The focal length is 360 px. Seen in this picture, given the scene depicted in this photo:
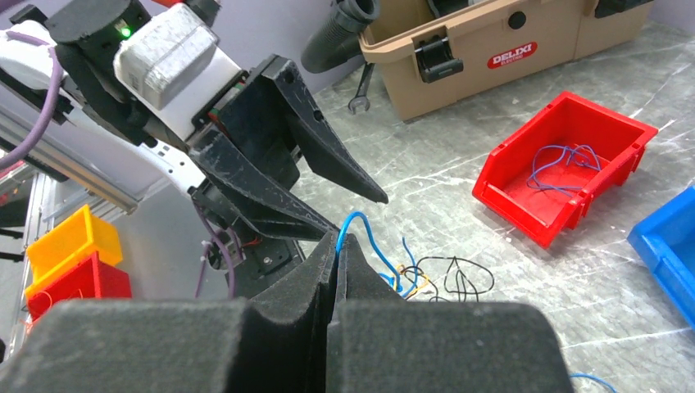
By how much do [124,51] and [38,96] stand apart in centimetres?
38.6

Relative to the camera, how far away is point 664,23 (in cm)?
58.2

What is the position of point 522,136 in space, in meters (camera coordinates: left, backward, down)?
(-0.221, -0.463, -0.077)

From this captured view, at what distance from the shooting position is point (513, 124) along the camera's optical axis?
1.872 feet

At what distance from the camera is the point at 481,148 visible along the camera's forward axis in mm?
565

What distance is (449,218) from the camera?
1.695ft

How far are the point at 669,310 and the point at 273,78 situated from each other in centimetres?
45.7

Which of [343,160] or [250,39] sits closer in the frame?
[343,160]

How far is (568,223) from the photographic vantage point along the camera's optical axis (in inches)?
16.96

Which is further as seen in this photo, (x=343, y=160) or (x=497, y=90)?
(x=497, y=90)

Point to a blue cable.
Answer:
(371,240)

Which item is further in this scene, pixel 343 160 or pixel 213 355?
pixel 343 160

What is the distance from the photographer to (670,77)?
0.523 meters

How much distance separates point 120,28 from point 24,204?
4.077 feet

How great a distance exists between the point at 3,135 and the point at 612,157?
94.9cm

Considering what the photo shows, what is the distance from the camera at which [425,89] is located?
1.922ft

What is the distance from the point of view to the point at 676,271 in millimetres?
344

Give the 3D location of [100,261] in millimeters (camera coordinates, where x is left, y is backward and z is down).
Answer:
(440, -611, 116)
